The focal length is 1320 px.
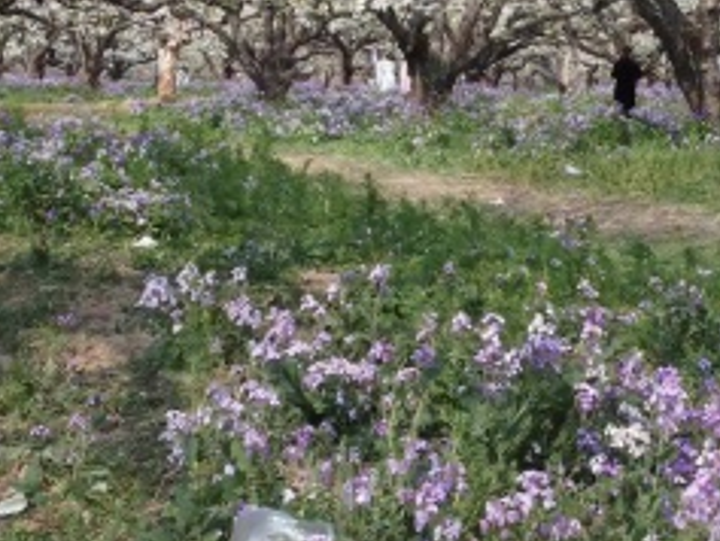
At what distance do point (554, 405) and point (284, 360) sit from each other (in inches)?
46.0

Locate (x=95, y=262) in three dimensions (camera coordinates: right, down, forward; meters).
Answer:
(-1.73, -0.06, 8.91)

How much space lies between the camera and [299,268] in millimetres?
8986

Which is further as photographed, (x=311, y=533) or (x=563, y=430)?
(x=563, y=430)

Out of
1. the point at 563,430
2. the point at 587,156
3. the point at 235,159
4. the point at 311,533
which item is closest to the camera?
the point at 311,533

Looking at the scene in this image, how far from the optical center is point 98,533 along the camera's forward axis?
195 inches

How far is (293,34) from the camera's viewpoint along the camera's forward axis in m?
34.8

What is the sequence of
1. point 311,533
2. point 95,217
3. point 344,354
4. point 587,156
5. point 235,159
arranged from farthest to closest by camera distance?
1. point 587,156
2. point 235,159
3. point 95,217
4. point 344,354
5. point 311,533

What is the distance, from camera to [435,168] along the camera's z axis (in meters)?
17.9

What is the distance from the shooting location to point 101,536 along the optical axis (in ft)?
15.8

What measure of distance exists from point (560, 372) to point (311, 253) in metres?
4.37

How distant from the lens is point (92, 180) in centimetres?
1037

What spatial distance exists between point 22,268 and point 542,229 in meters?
3.84

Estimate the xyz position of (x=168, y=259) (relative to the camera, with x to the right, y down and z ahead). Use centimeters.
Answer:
(-126, -8, 893)

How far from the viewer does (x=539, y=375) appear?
5.08 m

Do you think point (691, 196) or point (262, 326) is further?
point (691, 196)

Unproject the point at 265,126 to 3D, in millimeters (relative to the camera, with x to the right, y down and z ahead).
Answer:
(-1520, -2375, 21747)

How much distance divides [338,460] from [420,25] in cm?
2215

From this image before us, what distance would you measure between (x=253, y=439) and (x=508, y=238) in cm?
529

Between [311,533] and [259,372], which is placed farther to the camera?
[259,372]

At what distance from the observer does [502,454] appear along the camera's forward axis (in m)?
4.81

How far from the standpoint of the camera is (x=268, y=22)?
3199 centimetres

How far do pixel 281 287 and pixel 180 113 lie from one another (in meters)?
16.8
